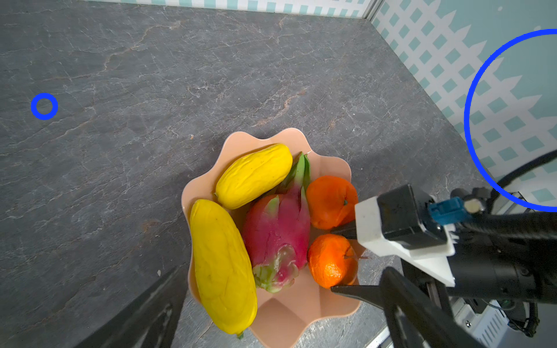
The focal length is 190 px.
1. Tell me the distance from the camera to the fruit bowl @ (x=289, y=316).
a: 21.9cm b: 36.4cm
a
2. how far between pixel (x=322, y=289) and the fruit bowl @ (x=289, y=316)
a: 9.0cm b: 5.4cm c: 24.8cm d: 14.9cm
b
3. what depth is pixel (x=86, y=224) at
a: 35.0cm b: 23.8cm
b
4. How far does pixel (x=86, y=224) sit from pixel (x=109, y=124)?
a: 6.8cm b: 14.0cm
b
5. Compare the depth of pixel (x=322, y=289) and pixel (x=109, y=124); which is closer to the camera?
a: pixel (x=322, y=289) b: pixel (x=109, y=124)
a
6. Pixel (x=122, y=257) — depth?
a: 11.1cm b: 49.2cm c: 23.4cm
c
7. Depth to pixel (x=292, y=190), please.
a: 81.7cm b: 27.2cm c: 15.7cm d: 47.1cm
b
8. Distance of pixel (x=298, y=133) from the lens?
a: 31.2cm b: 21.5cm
a
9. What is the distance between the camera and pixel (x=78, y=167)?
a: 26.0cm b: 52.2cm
a
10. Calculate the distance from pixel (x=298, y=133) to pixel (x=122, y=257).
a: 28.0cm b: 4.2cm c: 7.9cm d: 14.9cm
a
